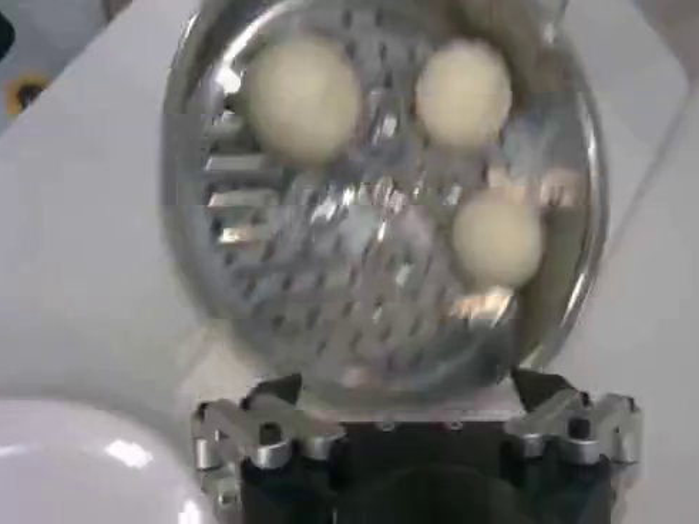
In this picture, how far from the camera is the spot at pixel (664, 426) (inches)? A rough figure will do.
16 inches.
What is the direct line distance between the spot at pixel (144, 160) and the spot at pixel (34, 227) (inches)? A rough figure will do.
Just about 4 inches.
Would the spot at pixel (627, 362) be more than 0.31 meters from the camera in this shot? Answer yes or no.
yes
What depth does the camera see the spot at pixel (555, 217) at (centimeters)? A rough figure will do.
Roughly 35 centimeters.
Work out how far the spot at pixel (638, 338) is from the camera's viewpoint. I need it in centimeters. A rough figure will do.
It's roughly 50 centimeters from the lens.
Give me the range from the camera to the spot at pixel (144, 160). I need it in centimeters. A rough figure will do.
43 centimeters.
